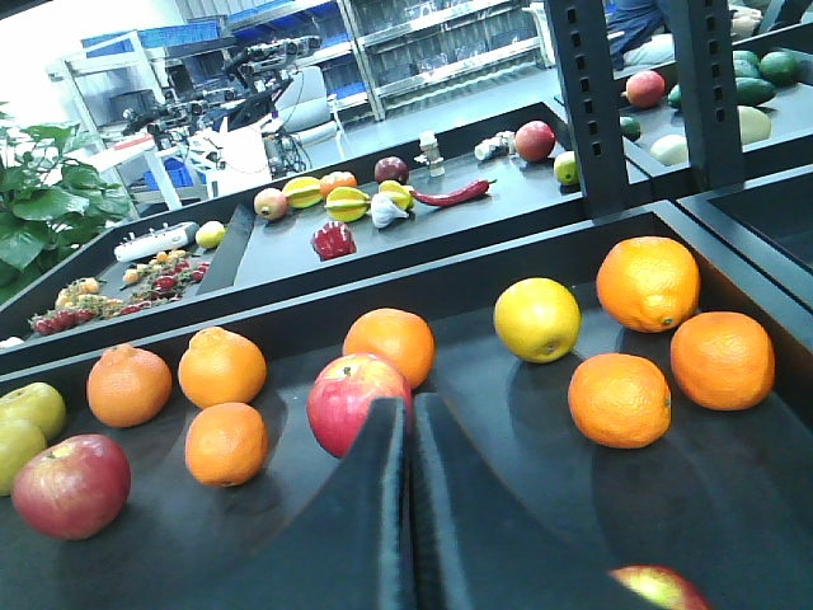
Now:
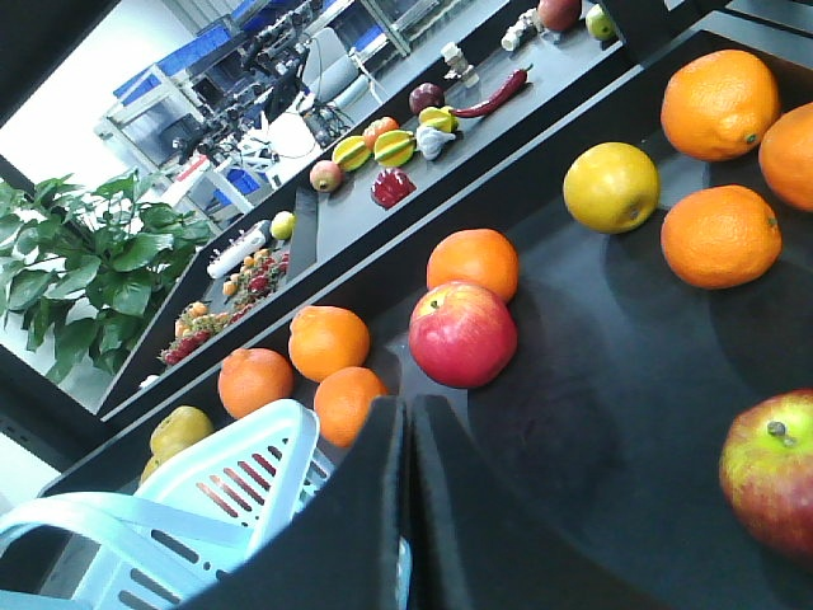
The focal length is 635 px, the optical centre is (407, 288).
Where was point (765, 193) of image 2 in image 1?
[667, 374]
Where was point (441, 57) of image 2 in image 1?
[417, 140]
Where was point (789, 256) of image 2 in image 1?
[672, 437]
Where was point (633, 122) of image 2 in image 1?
[572, 268]
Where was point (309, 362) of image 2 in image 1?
[195, 383]
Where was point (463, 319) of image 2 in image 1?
[369, 394]
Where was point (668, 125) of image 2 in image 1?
[602, 283]
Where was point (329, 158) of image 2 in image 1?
[280, 188]
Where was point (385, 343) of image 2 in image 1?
[278, 389]
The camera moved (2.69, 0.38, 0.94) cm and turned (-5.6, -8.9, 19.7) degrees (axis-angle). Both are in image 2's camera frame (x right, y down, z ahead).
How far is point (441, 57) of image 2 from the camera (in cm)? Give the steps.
Match in image 1: (417, 140)
Lens distortion: small
Without the rotation = (417, 140) rotated by (5.6, 8.9, -19.7) degrees = (453, 61)
Disparity in x = 453 − 441 = 12 px
Pixels from centre = 453 − 407 = 46 px
Depth = (focal length × move right − pixels from centre × move ahead) ÷ disparity = (635 × 2.69 − 46 × 0.94) ÷ 12 = (1708.15 − 43.24) ÷ 12 = 1664.91 ÷ 12 = 138.7 cm
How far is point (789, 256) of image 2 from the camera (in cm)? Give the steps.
Match in image 1: (672, 437)
Lens distortion: small
Without the rotation = (672, 437) rotated by (5.6, 8.9, -19.7) degrees = (819, 262)
Disparity in x = 819 − 789 = 30 px
Pixels from centre = 819 − 407 = 412 px
Depth = (focal length × move right − pixels from centre × move ahead) ÷ disparity = (635 × 2.69 − 412 × 0.94) ÷ 30 = (1708.15 − 387.28) ÷ 30 = 1320.87 ÷ 30 = 44.0 cm
